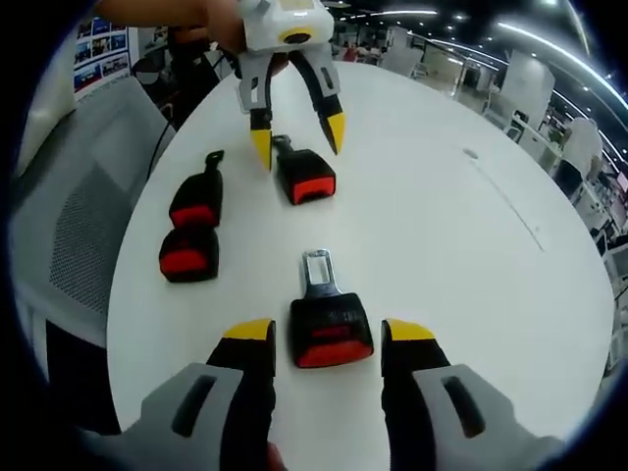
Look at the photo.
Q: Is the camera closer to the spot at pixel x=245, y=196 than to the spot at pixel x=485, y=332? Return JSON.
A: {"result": false}
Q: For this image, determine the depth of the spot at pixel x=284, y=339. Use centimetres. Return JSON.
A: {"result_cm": 13.5}
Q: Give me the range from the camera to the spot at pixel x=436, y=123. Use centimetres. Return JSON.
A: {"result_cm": 41.5}
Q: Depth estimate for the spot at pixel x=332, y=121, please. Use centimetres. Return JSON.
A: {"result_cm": 19.3}
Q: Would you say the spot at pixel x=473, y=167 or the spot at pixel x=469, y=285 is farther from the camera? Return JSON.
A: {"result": "spot at pixel x=473, y=167"}
